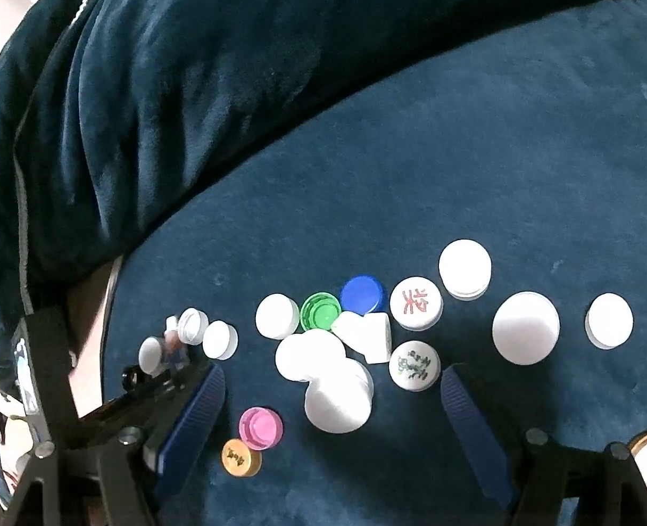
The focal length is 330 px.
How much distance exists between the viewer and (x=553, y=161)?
17.6cm

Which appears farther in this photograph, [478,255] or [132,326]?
[132,326]

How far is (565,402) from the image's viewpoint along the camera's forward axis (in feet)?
0.409

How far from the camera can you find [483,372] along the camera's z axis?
15.1 centimetres

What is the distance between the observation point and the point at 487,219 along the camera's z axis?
18.3cm

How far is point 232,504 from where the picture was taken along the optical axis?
0.174 m

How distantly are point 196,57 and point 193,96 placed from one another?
0.112 feet

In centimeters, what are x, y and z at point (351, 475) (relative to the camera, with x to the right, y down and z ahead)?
(1.5, 12.0, 15.7)

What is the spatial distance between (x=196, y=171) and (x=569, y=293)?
30.8cm

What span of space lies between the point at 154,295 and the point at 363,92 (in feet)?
0.885

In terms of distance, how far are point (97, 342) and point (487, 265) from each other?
394 millimetres

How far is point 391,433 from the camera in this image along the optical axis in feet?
0.520

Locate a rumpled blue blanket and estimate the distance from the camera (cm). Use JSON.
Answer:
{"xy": [173, 81], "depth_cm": 21.4}

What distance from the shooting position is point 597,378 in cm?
12.1

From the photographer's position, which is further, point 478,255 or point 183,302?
point 183,302

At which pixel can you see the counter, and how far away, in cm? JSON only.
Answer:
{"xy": [546, 160], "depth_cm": 17.9}

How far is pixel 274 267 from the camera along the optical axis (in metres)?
0.233

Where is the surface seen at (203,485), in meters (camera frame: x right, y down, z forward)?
(-0.091, 0.161, 0.189)

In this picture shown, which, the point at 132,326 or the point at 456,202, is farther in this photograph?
the point at 132,326
